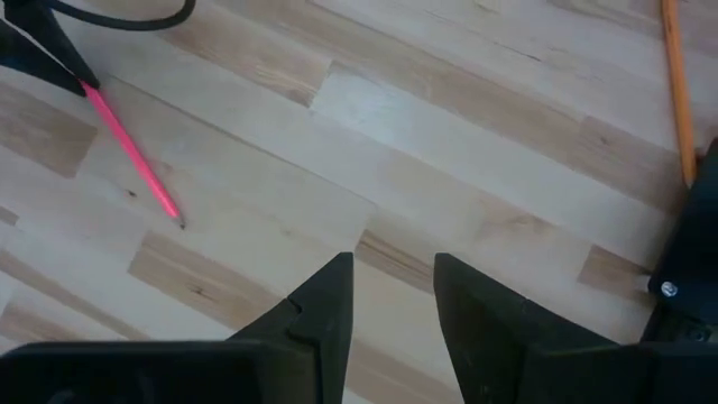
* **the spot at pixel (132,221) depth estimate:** 285mm.
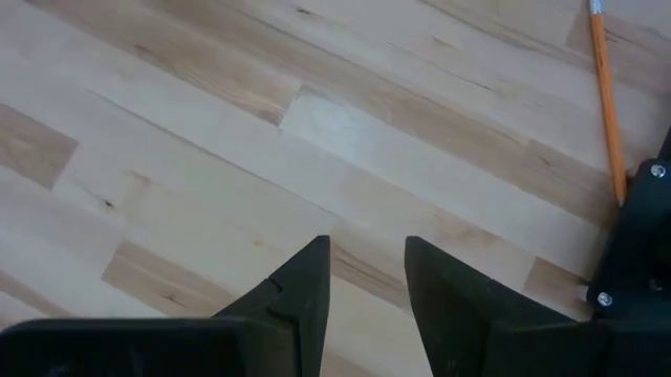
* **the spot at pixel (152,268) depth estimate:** 277mm.
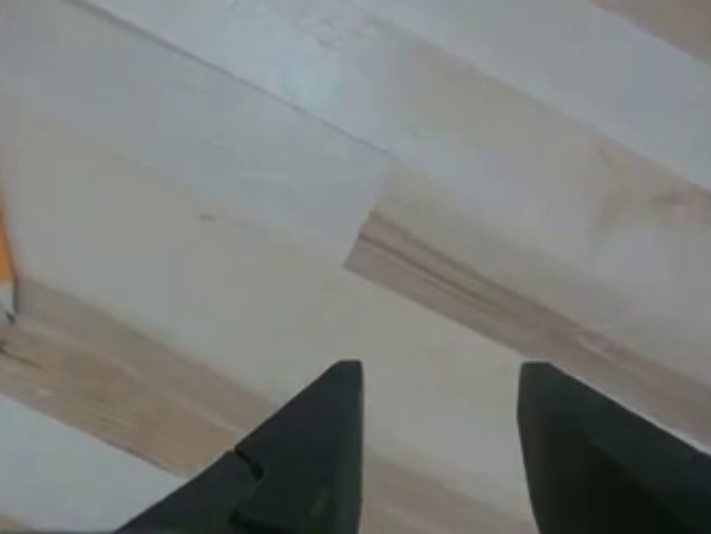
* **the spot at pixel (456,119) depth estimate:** 260mm.
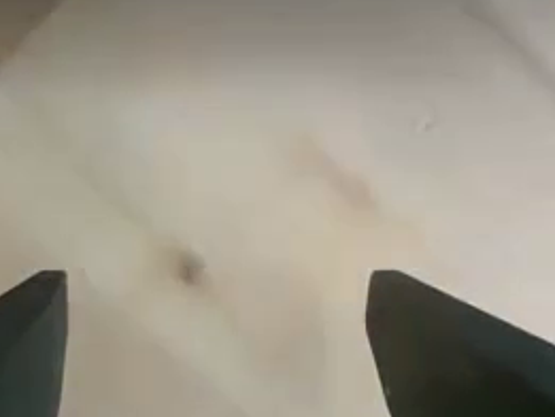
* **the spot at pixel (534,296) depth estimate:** 148mm.
